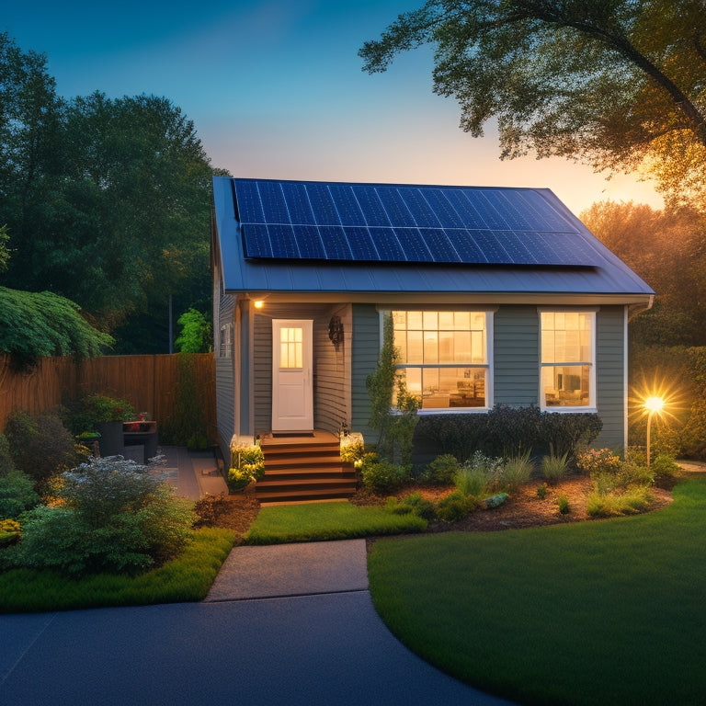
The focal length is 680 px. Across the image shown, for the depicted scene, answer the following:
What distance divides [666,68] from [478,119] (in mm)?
1825

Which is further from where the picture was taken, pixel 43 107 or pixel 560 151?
pixel 43 107

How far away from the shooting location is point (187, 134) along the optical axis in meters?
43.4

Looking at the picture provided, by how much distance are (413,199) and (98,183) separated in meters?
18.1

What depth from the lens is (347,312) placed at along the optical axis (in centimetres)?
1113

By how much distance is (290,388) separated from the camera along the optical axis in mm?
12594

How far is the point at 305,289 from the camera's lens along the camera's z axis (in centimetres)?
1039

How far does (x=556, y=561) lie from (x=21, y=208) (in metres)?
21.2

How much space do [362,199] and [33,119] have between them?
1565cm

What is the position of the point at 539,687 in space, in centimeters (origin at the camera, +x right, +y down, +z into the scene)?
(111, 199, 407)

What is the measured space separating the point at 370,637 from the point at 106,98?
113ft

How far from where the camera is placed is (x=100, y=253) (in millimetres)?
24953

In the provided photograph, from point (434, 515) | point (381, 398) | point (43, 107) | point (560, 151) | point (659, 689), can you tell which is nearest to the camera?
point (659, 689)

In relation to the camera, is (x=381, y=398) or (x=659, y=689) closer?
(x=659, y=689)

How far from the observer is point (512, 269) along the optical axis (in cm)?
1178

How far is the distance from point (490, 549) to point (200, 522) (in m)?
3.44

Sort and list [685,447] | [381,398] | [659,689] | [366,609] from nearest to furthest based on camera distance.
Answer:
1. [659,689]
2. [366,609]
3. [381,398]
4. [685,447]

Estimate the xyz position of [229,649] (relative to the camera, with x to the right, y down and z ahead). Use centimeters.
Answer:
(-86, 205, 474)

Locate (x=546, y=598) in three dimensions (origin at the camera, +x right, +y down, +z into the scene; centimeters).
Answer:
(160, 203, 564)

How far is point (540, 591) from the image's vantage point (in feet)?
19.1

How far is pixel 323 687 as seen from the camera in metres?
4.17

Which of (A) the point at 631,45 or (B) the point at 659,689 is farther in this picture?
(A) the point at 631,45

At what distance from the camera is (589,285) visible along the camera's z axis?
11477mm
